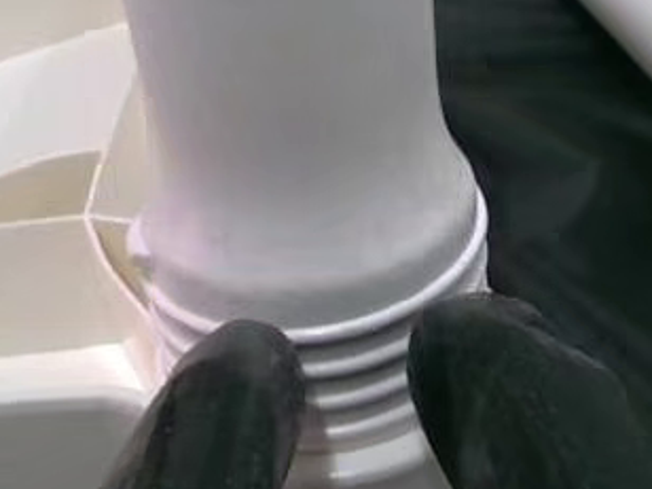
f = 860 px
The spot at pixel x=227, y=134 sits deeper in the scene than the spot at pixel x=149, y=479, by 1.1 in.
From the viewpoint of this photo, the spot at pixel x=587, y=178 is 8.9 in away.
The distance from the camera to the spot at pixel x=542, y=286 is 7.5 in.
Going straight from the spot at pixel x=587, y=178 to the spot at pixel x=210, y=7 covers 6.4 in.
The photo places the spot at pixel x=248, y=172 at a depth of 3.8 in.
